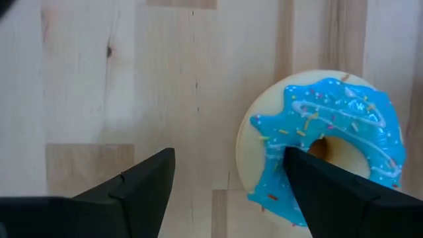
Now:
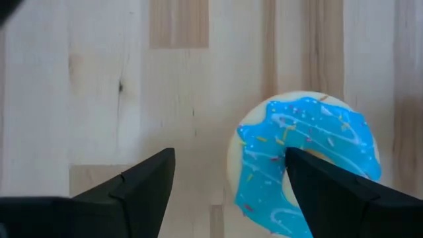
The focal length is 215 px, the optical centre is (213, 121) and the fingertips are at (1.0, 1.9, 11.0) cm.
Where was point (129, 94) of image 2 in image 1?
[120, 60]
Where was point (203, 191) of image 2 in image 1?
[206, 175]
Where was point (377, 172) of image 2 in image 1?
[403, 156]
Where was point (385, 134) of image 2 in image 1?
[402, 115]
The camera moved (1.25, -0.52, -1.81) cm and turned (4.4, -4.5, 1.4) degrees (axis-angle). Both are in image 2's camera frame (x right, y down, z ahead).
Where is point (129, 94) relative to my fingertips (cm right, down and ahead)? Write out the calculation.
Same point in image 1: (120, 60)
Lens distortion: small
Without the rotation = (120, 60) rotated by (-4.4, 4.5, -1.4) degrees = (140, 81)
Shift in y = 81 - 94 = -13 px
Pixels from centre = 81 - 121 = -40 px
Depth = (focal length * move down - pixels from centre * move ahead) / shift = (215 * (-0.52) - (-40) * (-1.81)) / (-13) = (-111.8 - 72.4) / (-13) = -184.2 / (-13) = 14.2 cm
Right of the camera = (x - centre x) * depth / focal length = (129 - 213) * 14.2 / 215 = -5.5 cm
Down from the camera = (y - centre y) * depth / focal length = (94 - 121) * 14.2 / 215 = -1.8 cm
Offset = (right, down, depth) - fingertips = (-5.5, -1.8, 14.2) - (1.0, 1.9, 11.0) = (-6.5, -3.7, 3.2) cm
If I closed now, would that point be between the fingertips? no
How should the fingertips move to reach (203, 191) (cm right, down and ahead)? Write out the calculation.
Same point in image 1: (206, 175)
Lens distortion: small
Without the rotation = (206, 175) rotated by (-4.4, 4.5, -1.4) degrees = (224, 193)
Shift in x = 224 - 203 = 21 px
Pixels from centre = 224 - 213 = 11 px
Depth = (focal length * move right - pixels from centre * move ahead) / shift = (215 * 1.25 - 11 * (-1.81)) / 21 = (268.75 - (-19.91)) / 21 = 288.66 / 21 = 13.7 cm
Right of the camera = (x - centre x) * depth / focal length = (203 - 213) * 13.7 / 215 = -0.6 cm
Down from the camera = (y - centre y) * depth / focal length = (191 - 121) * 13.7 / 215 = 4.5 cm
Offset = (right, down, depth) - fingertips = (-0.6, 4.5, 13.7) - (1.0, 1.9, 11.0) = (-1.6, 2.6, 2.7) cm
If I closed now, would that point be between the fingertips? no
